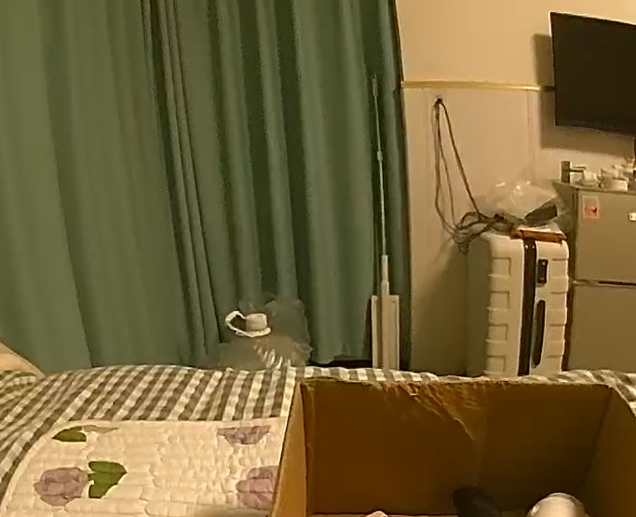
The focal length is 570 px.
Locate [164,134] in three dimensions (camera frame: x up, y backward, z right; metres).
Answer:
(0.505, -2.168, -0.585)

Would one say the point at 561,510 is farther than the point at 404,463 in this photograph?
No

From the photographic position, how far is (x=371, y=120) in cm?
215.3

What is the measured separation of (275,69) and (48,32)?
92.6cm

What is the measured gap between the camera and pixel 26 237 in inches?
50.90

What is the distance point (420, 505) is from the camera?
36.4 cm

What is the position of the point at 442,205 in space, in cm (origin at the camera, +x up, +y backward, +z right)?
(20.8, -209.6, 45.9)

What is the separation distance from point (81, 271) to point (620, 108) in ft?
6.224

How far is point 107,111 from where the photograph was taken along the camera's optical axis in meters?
1.729

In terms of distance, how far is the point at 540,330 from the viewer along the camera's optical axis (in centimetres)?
169.1

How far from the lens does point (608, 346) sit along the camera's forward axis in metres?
1.692

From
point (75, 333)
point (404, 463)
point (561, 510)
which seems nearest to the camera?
point (561, 510)

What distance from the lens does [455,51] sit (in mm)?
2015

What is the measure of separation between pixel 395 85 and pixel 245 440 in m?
1.850

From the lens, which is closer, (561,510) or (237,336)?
(561,510)

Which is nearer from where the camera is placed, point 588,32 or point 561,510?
point 561,510

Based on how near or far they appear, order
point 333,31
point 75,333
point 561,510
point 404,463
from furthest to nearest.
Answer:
point 333,31
point 75,333
point 404,463
point 561,510

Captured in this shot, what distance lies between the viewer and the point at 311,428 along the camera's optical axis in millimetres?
348

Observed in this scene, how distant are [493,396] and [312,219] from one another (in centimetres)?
187.1

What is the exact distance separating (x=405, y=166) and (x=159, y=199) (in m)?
0.925

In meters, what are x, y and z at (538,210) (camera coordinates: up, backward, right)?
(0.173, -1.696, 0.681)

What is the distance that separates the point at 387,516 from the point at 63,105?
150.0 centimetres

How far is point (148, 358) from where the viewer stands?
75.64 inches
